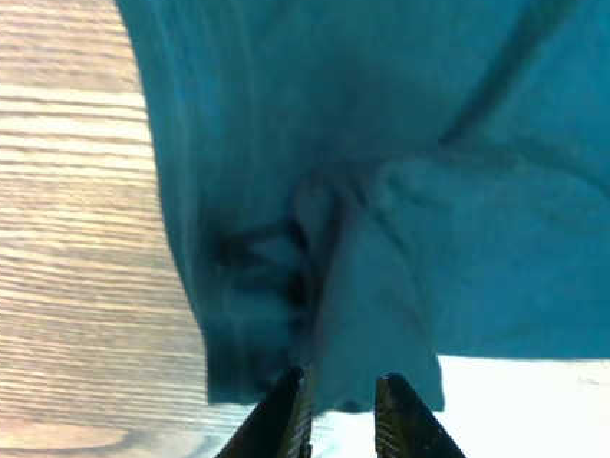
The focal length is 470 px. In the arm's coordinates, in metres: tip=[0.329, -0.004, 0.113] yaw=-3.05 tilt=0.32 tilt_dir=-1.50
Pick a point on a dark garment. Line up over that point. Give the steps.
Dark garment: at (481, 148)
Where the gripper would land: (344, 268)
Offset right in the picture ≈ 0.060 m
Offset up in the picture ≈ 0.053 m
Picture right, in the arm's axes = (cos(yaw), sin(yaw)) = (cos(-3.05), sin(-3.05)) = (-0.996, -0.091)
Picture up, in the arm's axes = (-sin(yaw), cos(yaw)) = (0.091, -0.996)
Move = offset right * picture right + offset up * picture up = 0.060 * (-0.996, -0.091) + 0.053 * (0.091, -0.996) = (-0.055, -0.058) m
Target = tip + move = (0.329, -0.004) + (-0.055, -0.058) = (0.274, -0.062) m
Distance to move = sqrt((-0.055)^2 + (-0.058)^2) = 0.080 m
Lined up to begin with (within 0.02 m)? 0.080 >= 0.02, so no
